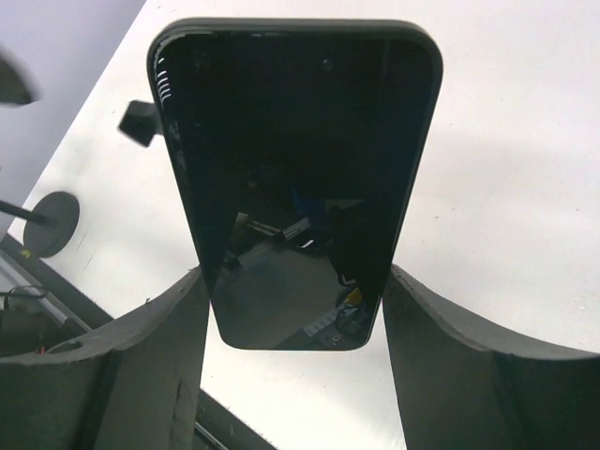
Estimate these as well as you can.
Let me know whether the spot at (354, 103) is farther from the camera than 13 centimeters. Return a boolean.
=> false
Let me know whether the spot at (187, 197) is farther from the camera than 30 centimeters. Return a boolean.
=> false
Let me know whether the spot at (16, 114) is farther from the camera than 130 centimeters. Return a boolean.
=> false
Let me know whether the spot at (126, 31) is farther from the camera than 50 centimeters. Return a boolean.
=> true
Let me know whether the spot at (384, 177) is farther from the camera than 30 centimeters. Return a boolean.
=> false
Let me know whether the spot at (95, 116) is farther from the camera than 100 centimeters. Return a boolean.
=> false
